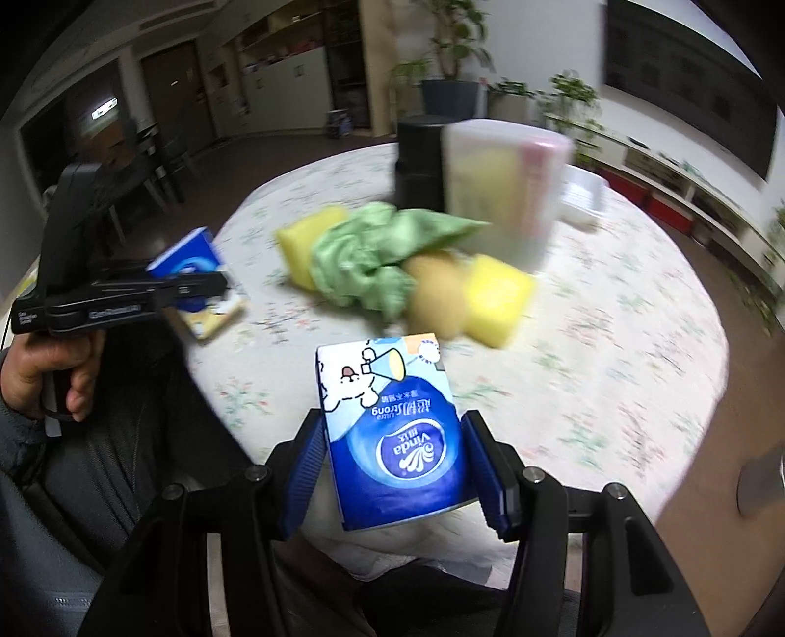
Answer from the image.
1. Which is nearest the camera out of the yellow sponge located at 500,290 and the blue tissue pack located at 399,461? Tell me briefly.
The blue tissue pack, by the look of it.
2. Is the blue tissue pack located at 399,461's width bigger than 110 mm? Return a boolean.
false
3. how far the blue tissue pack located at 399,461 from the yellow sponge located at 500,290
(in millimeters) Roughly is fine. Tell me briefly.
Approximately 150 mm.
